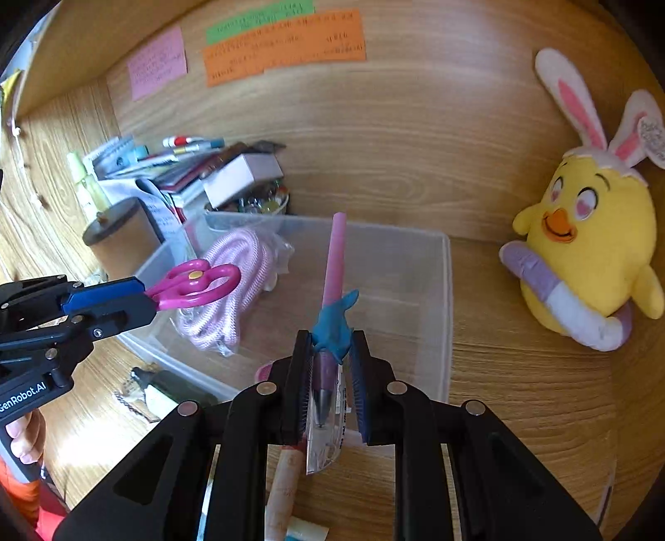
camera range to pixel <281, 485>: 13.1 cm
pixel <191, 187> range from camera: 26.4 cm
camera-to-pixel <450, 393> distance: 17.0 cm
